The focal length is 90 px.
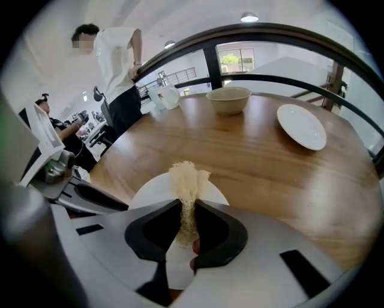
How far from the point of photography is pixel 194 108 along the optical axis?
29.9 centimetres

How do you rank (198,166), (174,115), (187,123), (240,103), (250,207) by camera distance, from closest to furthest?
(250,207), (198,166), (240,103), (187,123), (174,115)

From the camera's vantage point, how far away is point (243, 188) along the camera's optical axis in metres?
0.106

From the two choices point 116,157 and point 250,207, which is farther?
point 116,157

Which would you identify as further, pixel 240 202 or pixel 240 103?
pixel 240 103

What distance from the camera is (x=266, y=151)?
0.125 metres

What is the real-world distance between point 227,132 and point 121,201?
237 millimetres

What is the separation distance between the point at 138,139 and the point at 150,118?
140 mm

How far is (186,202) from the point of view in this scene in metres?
0.098

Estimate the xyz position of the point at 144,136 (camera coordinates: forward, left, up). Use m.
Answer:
(0.281, 0.153, 0.062)

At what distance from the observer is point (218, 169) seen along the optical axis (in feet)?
0.439

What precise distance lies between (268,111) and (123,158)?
1.426 feet

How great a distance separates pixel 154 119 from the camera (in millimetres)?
354

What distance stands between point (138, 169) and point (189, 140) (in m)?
0.136

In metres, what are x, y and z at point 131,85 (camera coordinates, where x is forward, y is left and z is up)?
(0.542, 0.467, 0.559)

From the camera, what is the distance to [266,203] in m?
0.084

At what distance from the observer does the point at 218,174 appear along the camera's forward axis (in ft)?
0.424
